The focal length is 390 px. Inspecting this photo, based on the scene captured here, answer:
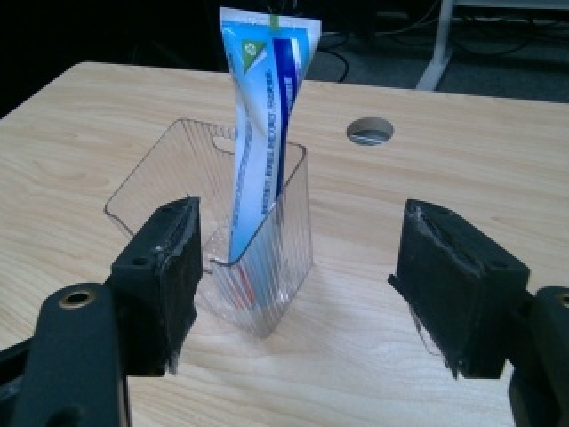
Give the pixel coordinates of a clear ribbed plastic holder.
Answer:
(262, 267)

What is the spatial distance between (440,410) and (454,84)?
59.31 inches

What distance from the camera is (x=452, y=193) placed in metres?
0.346

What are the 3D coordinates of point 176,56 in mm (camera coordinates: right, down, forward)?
(-438, -640, 1551)

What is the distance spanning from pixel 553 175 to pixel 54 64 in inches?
49.11

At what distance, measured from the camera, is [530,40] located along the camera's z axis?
1.627 m

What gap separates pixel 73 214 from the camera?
0.407 m

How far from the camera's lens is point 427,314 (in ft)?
0.287

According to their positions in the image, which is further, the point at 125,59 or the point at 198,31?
the point at 198,31

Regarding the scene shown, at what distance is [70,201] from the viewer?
42.1 cm

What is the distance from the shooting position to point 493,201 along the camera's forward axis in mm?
333

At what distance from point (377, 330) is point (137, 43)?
1.467m

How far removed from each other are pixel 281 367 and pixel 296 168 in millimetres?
139

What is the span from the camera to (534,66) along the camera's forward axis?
150.3 cm

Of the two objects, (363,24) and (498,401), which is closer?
(498,401)

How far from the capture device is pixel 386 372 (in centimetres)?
25.6

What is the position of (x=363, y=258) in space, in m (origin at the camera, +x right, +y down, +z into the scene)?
(0.064, 0.037, 0.315)

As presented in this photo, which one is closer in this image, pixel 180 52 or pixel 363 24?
pixel 180 52
